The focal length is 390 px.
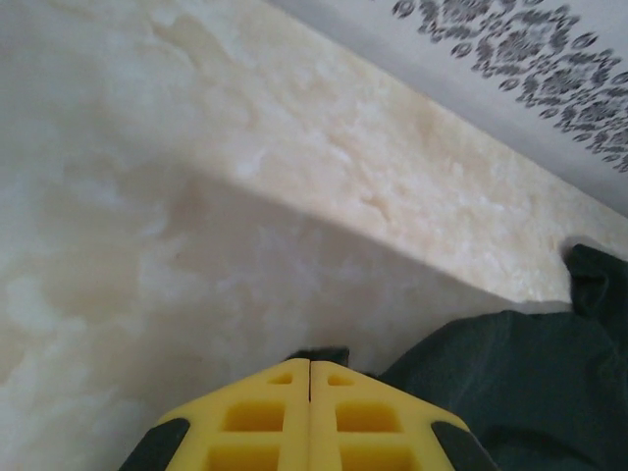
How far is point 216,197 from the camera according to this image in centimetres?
20.9

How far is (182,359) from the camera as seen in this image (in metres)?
0.184

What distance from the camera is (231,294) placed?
20.3cm

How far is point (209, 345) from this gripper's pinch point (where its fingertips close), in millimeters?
111

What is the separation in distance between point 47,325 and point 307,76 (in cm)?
20.7

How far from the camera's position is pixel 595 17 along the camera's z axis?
252 mm

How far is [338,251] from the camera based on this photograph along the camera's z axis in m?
0.244

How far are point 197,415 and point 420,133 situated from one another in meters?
0.289

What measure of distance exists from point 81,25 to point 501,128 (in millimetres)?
339

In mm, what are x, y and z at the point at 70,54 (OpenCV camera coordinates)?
(-114, -89, 184)

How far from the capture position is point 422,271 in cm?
27.9

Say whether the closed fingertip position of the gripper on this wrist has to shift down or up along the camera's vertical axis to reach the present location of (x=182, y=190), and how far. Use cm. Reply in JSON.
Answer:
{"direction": "up", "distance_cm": 5.9}

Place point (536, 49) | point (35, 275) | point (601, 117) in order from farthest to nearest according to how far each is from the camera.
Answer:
point (601, 117) → point (536, 49) → point (35, 275)

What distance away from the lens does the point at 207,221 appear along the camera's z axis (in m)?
0.203

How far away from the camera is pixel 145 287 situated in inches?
7.15

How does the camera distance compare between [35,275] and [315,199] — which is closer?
[35,275]

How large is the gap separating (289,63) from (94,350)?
0.663 feet

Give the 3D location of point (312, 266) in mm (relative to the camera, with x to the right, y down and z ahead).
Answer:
(3, 17, 232)

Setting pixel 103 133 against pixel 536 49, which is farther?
pixel 536 49

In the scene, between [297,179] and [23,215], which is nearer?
[23,215]

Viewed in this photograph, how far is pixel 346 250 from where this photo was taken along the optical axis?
24.7 centimetres

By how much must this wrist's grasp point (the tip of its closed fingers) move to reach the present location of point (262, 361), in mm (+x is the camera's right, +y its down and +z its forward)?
(-25, 31, 111)

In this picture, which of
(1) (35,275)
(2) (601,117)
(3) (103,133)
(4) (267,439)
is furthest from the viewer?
(2) (601,117)

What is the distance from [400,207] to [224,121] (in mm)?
137

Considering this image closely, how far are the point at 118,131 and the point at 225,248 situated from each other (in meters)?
0.078

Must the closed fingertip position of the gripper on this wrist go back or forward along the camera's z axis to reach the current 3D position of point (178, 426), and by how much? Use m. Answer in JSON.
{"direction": "back", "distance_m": 0.032}

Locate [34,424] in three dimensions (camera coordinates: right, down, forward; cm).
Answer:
(-10.8, 7.3, 15.1)
